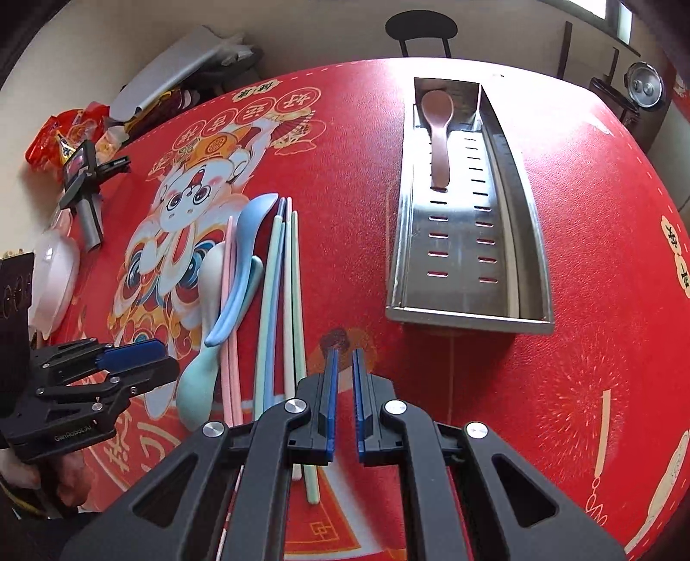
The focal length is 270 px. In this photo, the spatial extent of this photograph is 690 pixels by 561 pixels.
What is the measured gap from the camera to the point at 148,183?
0.34m

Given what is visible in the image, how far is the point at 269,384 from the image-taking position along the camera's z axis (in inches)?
6.71

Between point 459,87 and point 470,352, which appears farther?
point 459,87

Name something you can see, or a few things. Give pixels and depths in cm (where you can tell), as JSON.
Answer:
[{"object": "white bowl", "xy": [51, 276]}, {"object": "white chopstick", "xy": [510, 268], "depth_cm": 16.2}, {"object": "pink spoon", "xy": [438, 129], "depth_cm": 21.1}, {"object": "black chair", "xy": [420, 26]}, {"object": "steel tray", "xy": [466, 311]}, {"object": "chopsticks", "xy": [276, 281], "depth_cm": 19.8}]

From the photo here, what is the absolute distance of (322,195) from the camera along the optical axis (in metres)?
0.23

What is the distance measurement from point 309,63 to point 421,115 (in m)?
1.02

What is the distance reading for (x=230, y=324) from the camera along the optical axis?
16.9 cm

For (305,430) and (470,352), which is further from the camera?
(470,352)

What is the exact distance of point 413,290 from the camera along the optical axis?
0.18 m

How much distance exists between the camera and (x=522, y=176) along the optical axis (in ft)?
0.49

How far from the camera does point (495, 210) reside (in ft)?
0.62

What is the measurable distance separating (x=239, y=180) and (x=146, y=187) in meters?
0.23

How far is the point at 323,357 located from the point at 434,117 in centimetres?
25.4

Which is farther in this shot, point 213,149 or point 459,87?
point 213,149

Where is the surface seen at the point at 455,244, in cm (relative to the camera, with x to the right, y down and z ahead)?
(8.4, -3.2, 18.4)

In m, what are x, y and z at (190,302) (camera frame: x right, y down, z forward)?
(-0.141, 0.014, 0.217)

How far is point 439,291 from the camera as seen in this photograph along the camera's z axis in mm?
173

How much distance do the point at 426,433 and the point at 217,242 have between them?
24.1 cm
